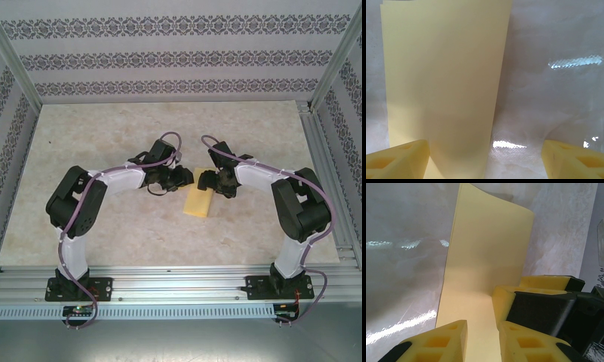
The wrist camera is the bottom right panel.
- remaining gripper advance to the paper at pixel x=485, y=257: 3 in
